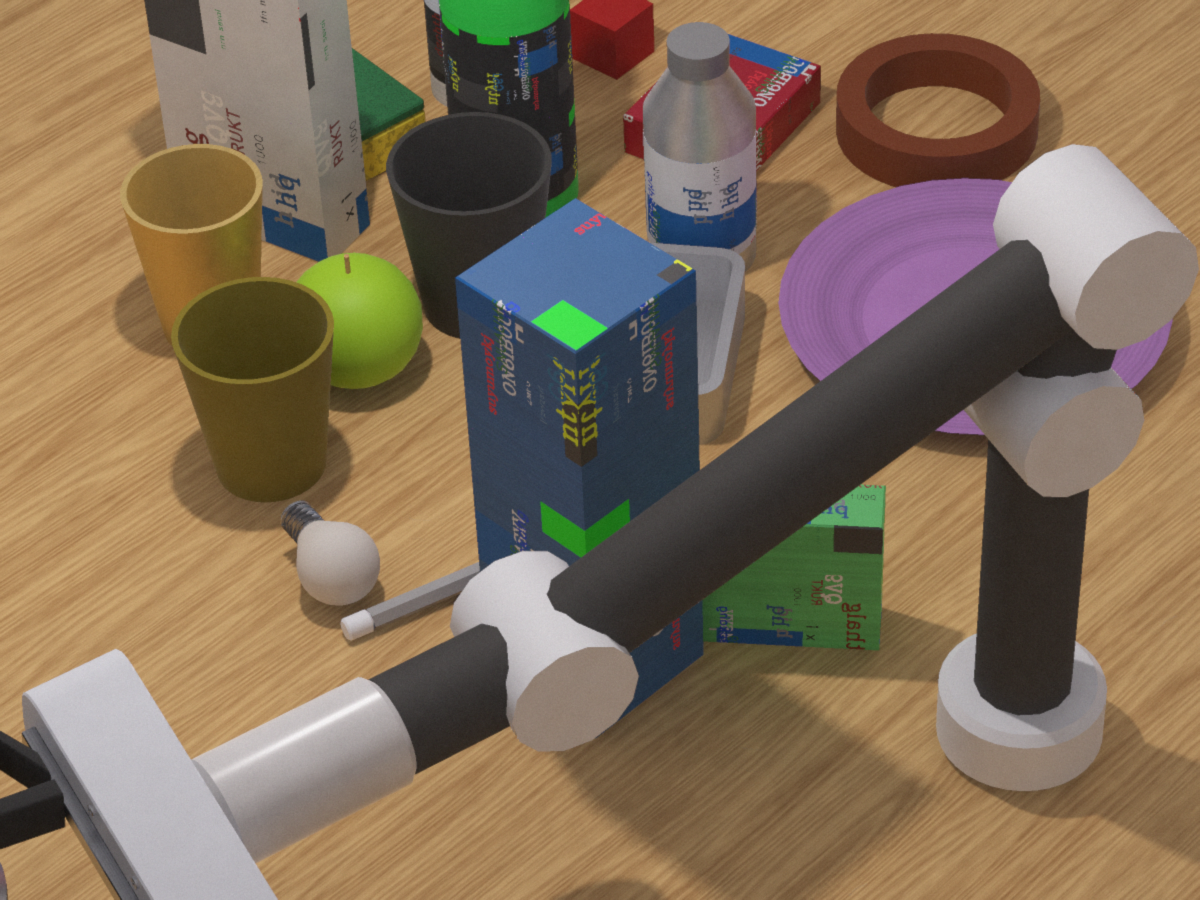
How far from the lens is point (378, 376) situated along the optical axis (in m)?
1.60

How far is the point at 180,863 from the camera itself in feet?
4.04

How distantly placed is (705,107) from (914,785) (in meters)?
0.36

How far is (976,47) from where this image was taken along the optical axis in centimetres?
177.1

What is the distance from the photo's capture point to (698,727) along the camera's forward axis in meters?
1.46

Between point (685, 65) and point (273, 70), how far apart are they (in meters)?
0.20

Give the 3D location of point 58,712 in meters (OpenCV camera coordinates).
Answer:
(-0.203, 0.098, 1.261)

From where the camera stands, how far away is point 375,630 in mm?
1509

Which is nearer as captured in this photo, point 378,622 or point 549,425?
point 549,425

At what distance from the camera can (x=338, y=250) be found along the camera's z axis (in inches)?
66.87

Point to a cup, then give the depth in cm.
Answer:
(262, 415), 152.4 cm

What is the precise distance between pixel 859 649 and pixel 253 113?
415 millimetres

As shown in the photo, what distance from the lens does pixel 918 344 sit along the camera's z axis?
50.00 inches

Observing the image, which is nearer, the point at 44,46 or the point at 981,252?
the point at 981,252

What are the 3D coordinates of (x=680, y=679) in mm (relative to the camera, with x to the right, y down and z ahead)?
(35, 101, 1481)

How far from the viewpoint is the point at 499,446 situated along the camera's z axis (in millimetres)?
1385

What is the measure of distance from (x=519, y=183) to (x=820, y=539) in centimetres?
29.7

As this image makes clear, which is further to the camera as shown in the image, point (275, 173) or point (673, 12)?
point (673, 12)
